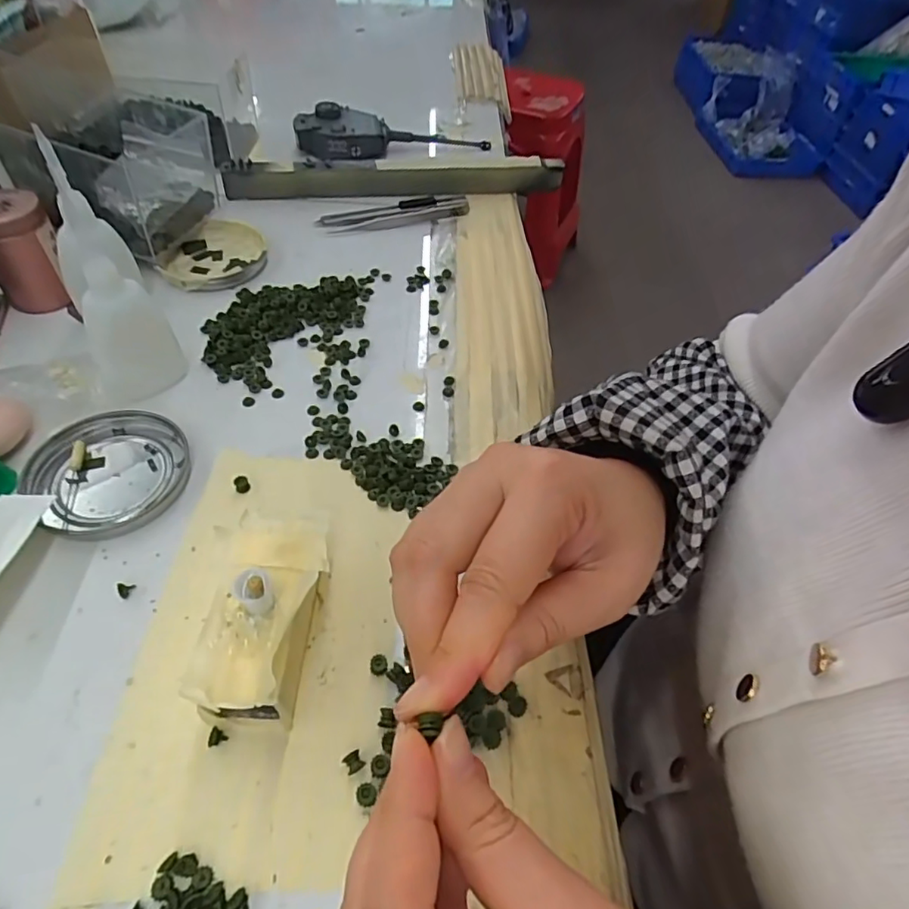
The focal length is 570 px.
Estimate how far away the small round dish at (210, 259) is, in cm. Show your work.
Opposite edges: (155, 268), (265, 267)
True size: about 8.3 cm
Size in the image = sqrt((265 - 155)^2 + (268 - 267)^2) = 110 px
Distance = focal length * true size / size in the image = 570 * 8.3 / 110 = 43.0 cm
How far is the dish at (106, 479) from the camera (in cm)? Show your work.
Opposite edges: (20, 474), (189, 474)
True size: about 9.0 cm
Size in the image = 189 - 20 = 169 px
Distance = focal length * true size / size in the image = 570 * 9.0 / 169 = 30.4 cm
